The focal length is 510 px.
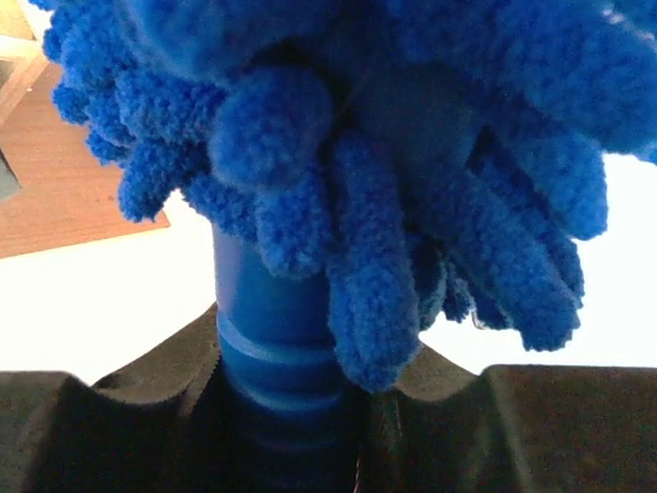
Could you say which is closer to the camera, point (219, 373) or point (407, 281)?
point (407, 281)

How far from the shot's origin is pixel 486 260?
0.066 meters

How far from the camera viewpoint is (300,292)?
0.074 meters

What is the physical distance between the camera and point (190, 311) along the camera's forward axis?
19.00 inches

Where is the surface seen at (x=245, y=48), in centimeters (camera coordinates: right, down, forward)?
(-0.8, -1.9, 4.9)

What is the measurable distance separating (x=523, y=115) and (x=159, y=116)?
0.140 ft

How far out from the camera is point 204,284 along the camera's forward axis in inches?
18.54

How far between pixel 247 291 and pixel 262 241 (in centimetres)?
1.8

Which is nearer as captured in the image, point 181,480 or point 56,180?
point 181,480

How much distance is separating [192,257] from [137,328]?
10.9 cm

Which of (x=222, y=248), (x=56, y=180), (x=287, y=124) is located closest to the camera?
(x=287, y=124)

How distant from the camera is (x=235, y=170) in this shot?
0.175 ft

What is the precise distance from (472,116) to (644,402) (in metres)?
0.037

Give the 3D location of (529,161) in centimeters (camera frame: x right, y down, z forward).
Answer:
(2.5, -1.1, 6.4)

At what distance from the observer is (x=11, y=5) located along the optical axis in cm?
16.8

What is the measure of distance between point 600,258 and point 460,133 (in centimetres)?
31.8

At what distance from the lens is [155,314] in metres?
0.502

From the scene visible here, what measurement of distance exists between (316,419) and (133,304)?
47.1cm

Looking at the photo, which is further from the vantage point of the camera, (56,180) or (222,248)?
(56,180)

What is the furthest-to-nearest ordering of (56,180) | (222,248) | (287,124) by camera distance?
(56,180), (222,248), (287,124)

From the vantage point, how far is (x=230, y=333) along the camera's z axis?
0.081 metres

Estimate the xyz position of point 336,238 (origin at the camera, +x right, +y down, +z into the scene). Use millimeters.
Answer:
(1, -1, 61)

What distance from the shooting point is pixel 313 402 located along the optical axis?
83mm
